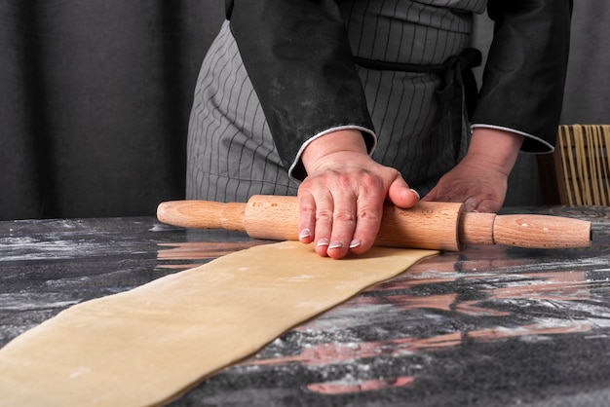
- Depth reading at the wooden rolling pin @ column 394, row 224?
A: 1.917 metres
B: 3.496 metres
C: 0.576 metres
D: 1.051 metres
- D
